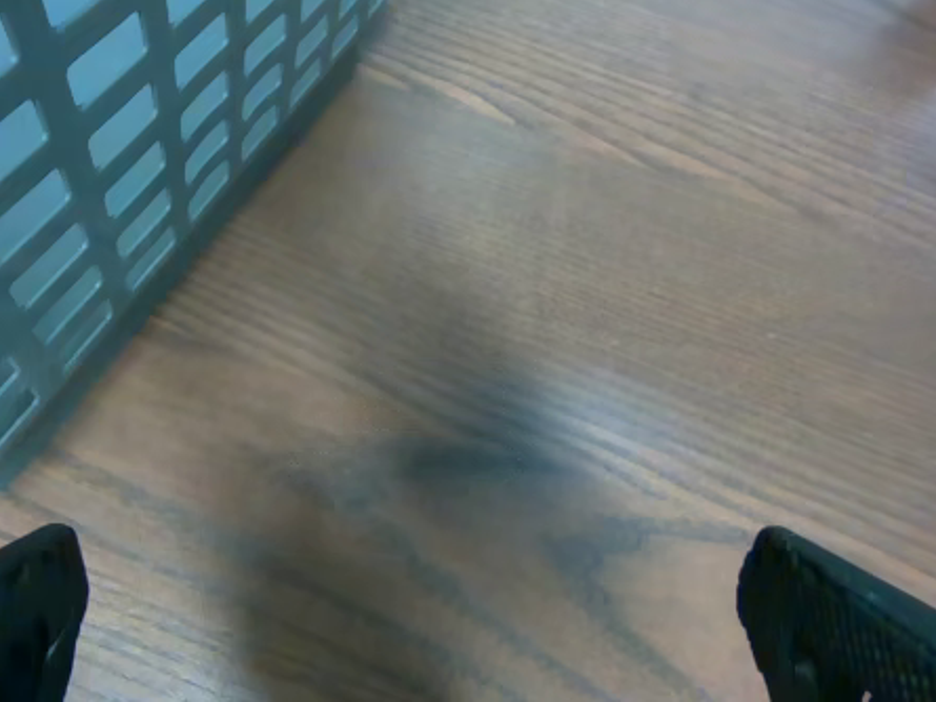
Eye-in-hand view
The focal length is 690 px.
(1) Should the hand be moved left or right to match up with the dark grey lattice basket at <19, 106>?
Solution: left
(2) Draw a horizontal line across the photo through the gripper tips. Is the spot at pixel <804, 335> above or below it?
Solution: above
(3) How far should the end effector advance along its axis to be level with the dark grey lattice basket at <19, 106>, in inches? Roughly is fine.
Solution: 3
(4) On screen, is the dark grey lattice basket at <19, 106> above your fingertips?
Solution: yes
